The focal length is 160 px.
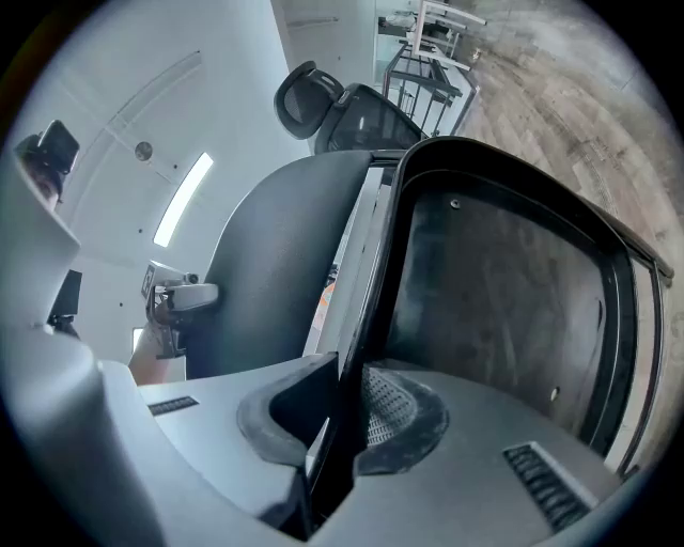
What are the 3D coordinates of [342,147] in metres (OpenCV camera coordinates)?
(-0.009, -0.363, 0.397)

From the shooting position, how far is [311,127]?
37.3 cm

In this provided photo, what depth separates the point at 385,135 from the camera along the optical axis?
1.446 ft

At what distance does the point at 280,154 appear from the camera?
8.616 ft

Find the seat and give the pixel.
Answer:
[502, 287]

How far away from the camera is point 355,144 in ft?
1.349

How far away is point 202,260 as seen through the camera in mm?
2429

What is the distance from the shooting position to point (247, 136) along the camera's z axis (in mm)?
2193

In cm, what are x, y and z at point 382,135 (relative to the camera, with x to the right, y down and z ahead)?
(12.1, -46.3, 43.6)

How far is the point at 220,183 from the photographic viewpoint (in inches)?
87.96

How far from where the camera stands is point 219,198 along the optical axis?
235.5 centimetres
